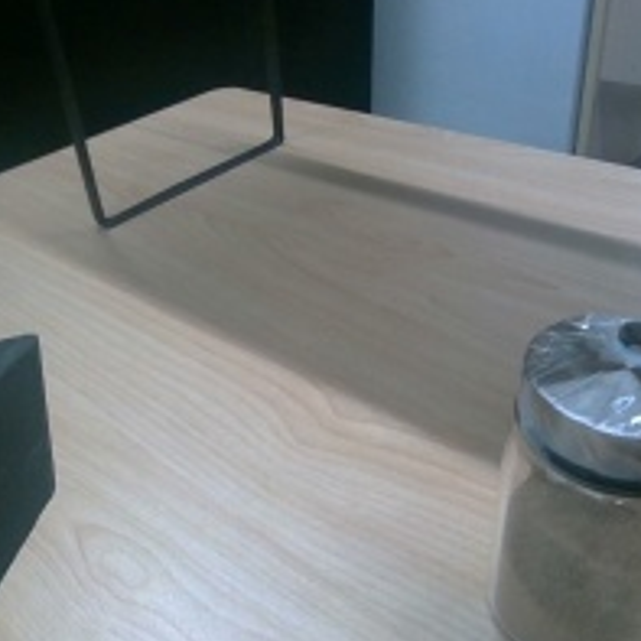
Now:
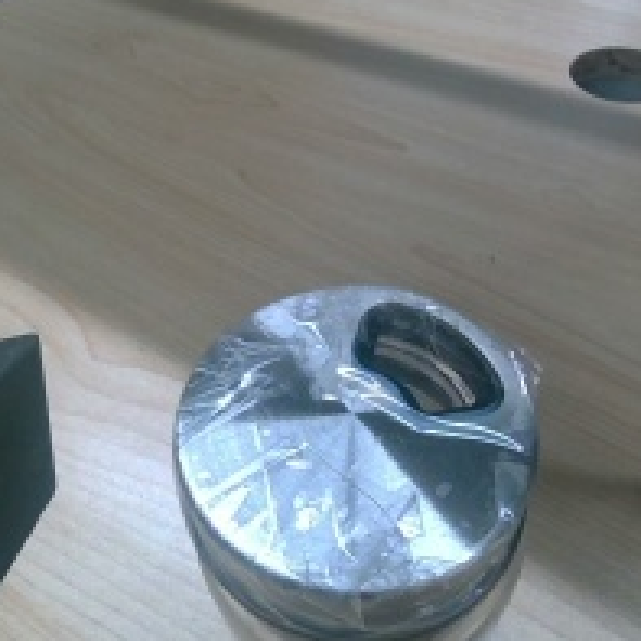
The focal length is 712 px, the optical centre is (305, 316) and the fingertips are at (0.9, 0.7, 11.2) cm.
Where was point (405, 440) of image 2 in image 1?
out of view
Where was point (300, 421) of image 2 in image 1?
[594, 374]
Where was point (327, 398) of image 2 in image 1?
[612, 360]
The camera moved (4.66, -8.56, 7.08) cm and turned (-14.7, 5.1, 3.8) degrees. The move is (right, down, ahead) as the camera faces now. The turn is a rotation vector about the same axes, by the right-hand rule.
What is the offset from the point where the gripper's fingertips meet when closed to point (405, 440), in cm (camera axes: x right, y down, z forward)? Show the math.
In image 1: out of view, so can't triangulate
Depth by eye ≈ 14.5 cm
Right of the camera = (x − centre x) × depth ÷ focal length = (405 − 305) × 14.5 ÷ 712 = 2.0 cm
Down from the camera = (y − centre y) × depth ÷ focal length = (440 − 316) × 14.5 ÷ 712 = 2.5 cm
From the fingertips = (right, down, depth) − fingertips = (2.0, 2.5, 14.5) − (0.9, 0.7, 11.2) = (1.1, 1.8, 3.3) cm
Is that point where the fingertips would close? no
